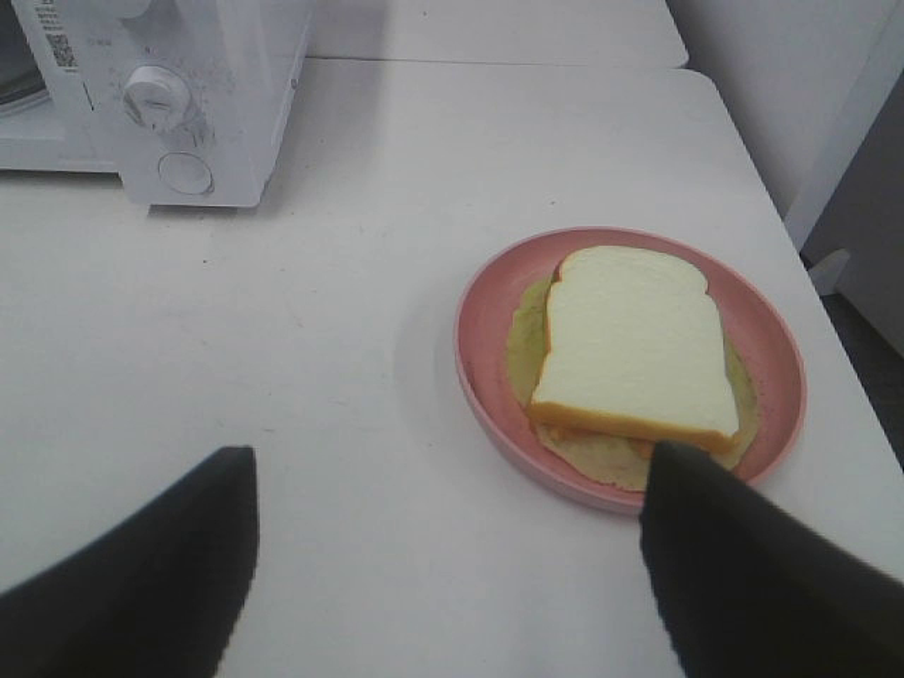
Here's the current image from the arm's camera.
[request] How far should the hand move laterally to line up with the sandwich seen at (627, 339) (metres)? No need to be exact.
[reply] right by 0.10 m
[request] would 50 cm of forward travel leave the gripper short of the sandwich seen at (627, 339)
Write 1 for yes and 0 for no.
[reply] 0
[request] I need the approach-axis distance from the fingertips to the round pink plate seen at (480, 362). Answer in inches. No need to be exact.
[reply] 12 in
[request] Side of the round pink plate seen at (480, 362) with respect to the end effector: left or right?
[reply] right
